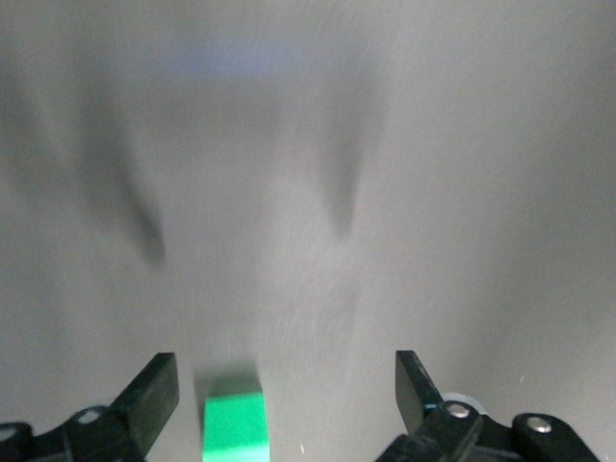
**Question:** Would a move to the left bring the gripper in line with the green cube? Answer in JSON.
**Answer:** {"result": true}

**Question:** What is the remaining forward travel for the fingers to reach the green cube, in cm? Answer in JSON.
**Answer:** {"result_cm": 4.9}

